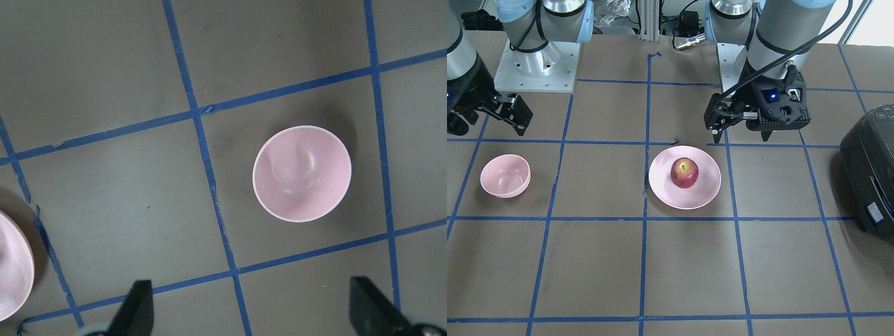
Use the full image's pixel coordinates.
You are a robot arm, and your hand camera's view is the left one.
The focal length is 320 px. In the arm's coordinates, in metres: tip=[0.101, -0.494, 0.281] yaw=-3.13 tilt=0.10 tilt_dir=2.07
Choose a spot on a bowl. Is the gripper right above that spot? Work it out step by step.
Bowl: at (302, 174)
Where the gripper would land: (225, 171)
Offset right in the image ≈ 0.103 m
Offset up in the image ≈ -0.006 m
Image right, in the arm's axes = (cos(yaw), sin(yaw)) = (cos(-3.13), sin(-3.13)) = (-1.000, -0.012)
Image up, in the arm's axes = (-sin(yaw), cos(yaw)) = (0.012, -1.000)
Move = offset right * image right + offset up * image up = 0.103 * (-1.000, -0.012) + (-0.006) * (0.012, -1.000) = (-0.103, 0.005) m
Goal = tip + move = (0.101, -0.494) + (-0.103, 0.005) = (-0.002, -0.489) m
Distance to move = sqrt((-0.103)^2 + 0.005^2) = 0.103 m
Lined up (within 0.02 m)? 0.103 >= 0.02, so no
